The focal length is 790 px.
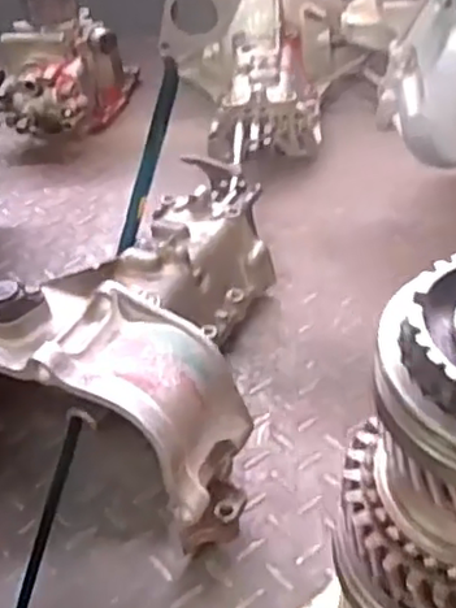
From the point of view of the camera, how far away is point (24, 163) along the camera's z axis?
970 mm

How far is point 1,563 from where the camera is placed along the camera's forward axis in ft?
1.825

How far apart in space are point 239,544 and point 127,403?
154 millimetres

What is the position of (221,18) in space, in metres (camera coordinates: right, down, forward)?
(-0.009, -0.385, 1.041)

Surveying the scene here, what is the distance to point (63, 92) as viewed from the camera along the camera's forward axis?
942 millimetres

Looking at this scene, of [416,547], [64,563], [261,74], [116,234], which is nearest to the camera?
[416,547]

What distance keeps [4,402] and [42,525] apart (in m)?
0.125

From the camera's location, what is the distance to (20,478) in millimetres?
611

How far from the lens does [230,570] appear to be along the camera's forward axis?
54.9 centimetres

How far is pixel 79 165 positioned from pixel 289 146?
0.266 metres

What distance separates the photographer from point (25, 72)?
95.6 cm

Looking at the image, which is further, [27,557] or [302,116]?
[302,116]

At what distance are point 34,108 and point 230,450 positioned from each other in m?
0.580

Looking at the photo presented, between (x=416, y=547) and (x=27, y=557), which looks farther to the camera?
(x=27, y=557)

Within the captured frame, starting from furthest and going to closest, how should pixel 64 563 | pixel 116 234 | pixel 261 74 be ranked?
pixel 261 74, pixel 116 234, pixel 64 563

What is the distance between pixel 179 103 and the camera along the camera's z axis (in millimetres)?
1042

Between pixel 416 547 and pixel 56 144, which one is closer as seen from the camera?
pixel 416 547

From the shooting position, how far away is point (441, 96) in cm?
66.4

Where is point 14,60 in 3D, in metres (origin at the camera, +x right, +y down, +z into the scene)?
(-0.268, -0.306, 0.965)

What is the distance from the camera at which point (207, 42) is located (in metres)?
1.058

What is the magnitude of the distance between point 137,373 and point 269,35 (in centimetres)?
64.6

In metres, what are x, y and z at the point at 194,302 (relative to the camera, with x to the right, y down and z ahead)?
(-0.029, -0.002, 0.674)

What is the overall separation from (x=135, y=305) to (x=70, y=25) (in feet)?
1.873
